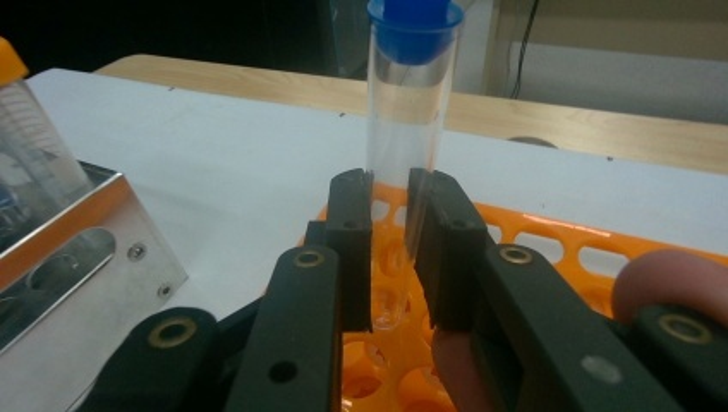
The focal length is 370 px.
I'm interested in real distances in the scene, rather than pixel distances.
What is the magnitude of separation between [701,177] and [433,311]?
245mm

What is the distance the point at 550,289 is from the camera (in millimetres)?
64

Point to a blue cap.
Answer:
(414,38)

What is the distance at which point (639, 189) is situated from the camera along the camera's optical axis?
0.23 m

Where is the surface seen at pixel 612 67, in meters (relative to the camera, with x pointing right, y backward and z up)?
(0.937, -1.395, 0.520)

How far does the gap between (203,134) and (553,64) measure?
4.944 feet

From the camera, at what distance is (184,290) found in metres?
0.20

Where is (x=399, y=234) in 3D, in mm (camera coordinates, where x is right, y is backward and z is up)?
(8, -88, -7)

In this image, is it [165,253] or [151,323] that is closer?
[151,323]

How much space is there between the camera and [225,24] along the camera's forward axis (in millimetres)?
1167

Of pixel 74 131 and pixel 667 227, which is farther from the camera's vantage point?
pixel 74 131

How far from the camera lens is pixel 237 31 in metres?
1.21

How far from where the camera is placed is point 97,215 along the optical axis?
0.491ft

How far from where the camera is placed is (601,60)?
1.40m

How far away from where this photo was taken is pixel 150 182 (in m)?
0.27

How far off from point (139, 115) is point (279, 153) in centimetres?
16.5

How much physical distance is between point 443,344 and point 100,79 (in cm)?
48.9

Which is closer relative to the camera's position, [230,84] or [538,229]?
[538,229]
